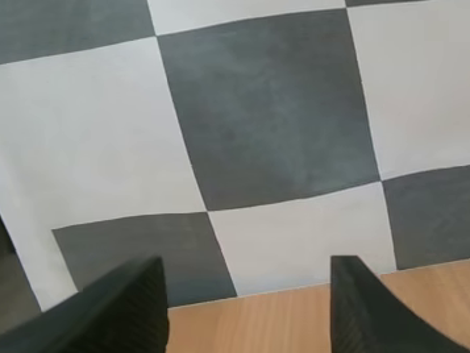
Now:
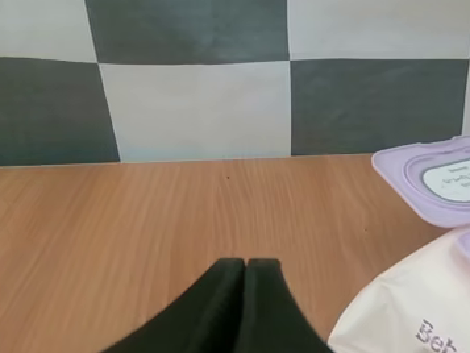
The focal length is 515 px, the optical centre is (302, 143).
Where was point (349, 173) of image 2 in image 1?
[459, 283]
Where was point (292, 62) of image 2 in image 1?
[384, 182]
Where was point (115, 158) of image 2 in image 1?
[232, 294]
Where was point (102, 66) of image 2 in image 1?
[211, 214]
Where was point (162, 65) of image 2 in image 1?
[264, 204]
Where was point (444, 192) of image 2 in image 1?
out of view
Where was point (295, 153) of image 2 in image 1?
[401, 267]
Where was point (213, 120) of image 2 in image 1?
[317, 246]
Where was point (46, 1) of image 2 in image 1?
[158, 166]
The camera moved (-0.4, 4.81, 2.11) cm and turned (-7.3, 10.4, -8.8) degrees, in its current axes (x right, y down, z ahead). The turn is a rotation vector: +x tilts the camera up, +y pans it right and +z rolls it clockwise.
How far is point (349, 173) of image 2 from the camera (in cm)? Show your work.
Same point in image 1: (459, 283)
Lens distortion: small
Without the rotation = (459, 283) rotated by (7.3, -10.4, 8.8) degrees = (342, 225)
Disparity in y = 225 - 173 = 52 px
Pixels from centre = 225 - 143 = 82 px
Depth = (focal length × move down - pixels from centre × move ahead) / disparity = (515 × 4.81 - 82 × 2.11) / 52 = (2477.15 - 173.02) / 52 = 2304.13 / 52 = 44.3 cm
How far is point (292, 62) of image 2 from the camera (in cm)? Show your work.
Same point in image 1: (384, 182)
Lens distortion: small
Without the rotation = (384, 182) rotated by (7.3, -10.4, 8.8) degrees = (288, 121)
Disparity in y = 121 - 62 = 59 px
Pixels from centre = 121 - 143 = -22 px
Depth = (focal length × move down - pixels from centre × move ahead) / disparity = (515 × 4.81 - (-22) × 2.11) / 59 = (2477.15 - (-46.42)) / 59 = 2523.57 / 59 = 42.8 cm
